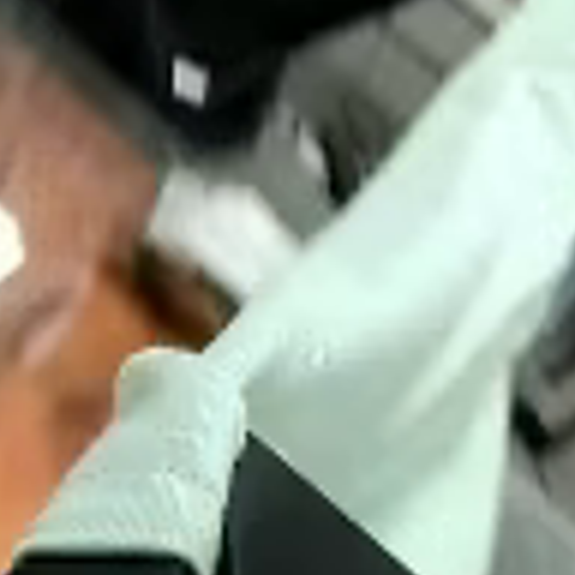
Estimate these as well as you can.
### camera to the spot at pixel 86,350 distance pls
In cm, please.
approximately 101.0 cm

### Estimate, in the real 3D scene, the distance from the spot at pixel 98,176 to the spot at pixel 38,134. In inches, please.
approximately 2.4 in

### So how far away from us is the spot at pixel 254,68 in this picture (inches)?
approximately 69.6 in

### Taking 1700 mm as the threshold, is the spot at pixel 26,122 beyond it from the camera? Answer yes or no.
no

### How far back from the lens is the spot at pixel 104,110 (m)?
approximately 1.244 m

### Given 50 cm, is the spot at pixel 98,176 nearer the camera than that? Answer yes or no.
no

